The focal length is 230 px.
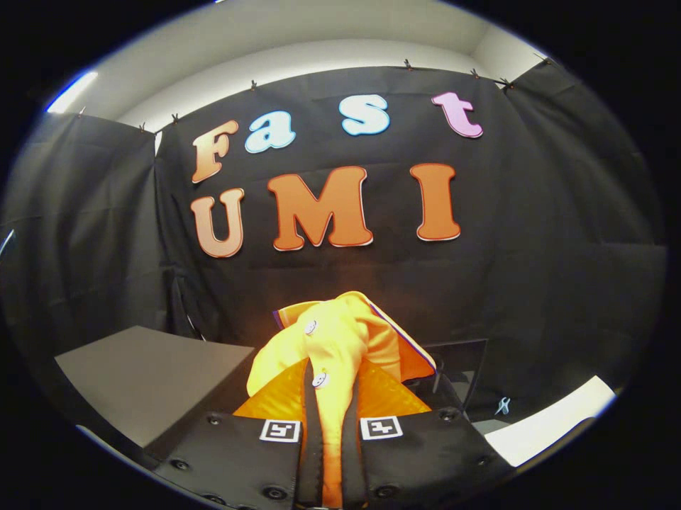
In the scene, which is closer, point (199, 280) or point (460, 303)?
point (460, 303)

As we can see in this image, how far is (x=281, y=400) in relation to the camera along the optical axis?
0.264 ft

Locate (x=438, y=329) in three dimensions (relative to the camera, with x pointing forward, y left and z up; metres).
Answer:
(0.808, -0.393, -0.340)

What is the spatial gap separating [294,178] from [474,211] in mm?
714

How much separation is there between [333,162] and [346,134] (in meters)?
0.157

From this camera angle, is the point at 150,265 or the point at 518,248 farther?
the point at 150,265

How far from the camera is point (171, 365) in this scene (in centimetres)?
25.9

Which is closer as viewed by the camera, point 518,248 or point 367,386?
point 367,386

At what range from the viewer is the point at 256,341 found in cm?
97.3

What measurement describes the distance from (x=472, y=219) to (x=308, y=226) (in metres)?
0.630

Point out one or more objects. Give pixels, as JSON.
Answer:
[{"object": "pale ceiling", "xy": [287, 21]}]

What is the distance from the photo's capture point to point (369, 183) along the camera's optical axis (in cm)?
80.2

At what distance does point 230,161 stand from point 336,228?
607mm

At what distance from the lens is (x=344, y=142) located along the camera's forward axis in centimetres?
80.1

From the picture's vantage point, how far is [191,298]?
955 mm

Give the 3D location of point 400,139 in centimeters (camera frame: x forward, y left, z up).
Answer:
(77.3, -24.2, 52.8)

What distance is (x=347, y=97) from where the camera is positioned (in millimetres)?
782

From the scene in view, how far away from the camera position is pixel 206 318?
993 mm
